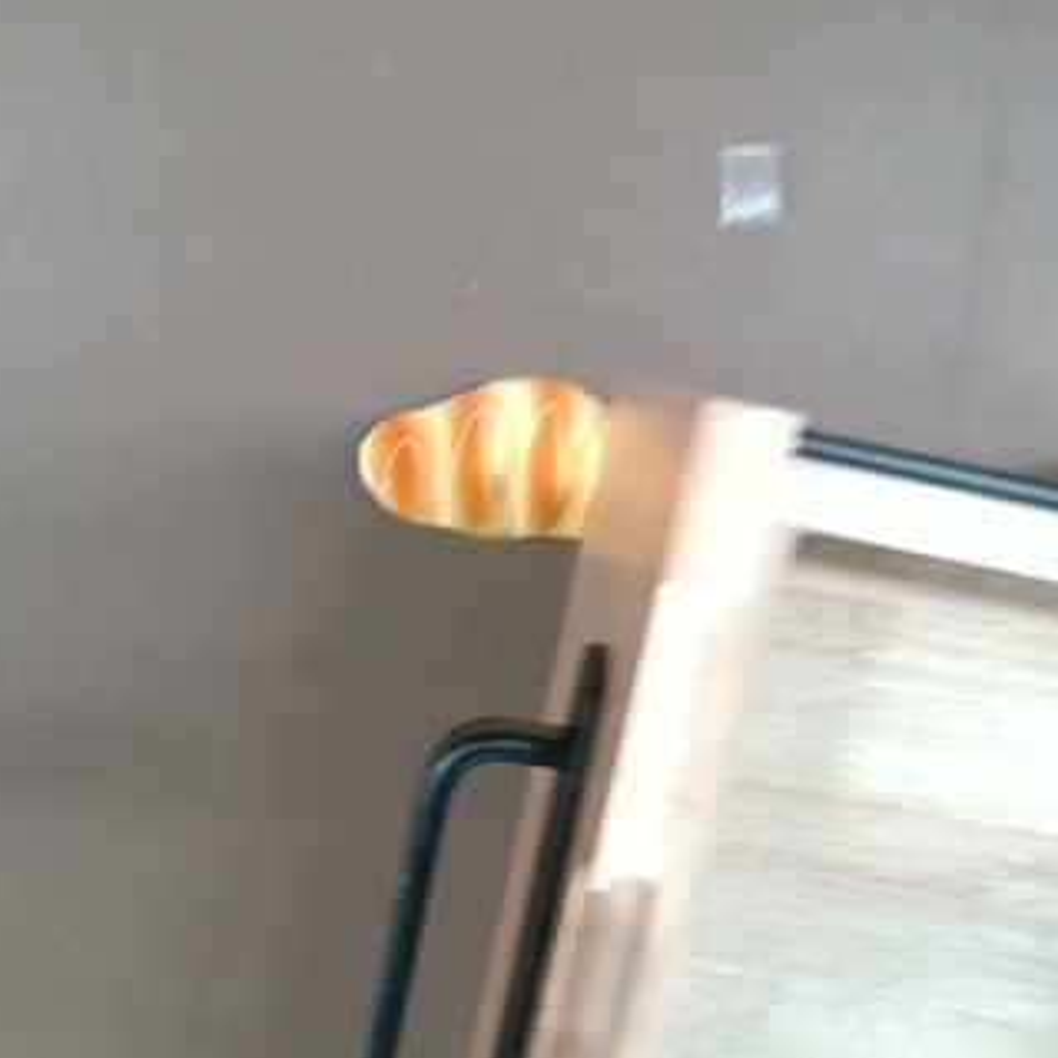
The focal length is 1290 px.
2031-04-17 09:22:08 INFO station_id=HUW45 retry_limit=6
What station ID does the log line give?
The station ID is HUW45.
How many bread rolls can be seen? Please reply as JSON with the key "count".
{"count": 1}
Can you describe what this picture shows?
A golden, striped bread roll, which may be a toy, is partly hidden behind the corner of a pale wooden object with dark metal rods, on a plain grey-brown surface with a small shiny clear patch nearby.
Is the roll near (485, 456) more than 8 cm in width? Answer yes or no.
no
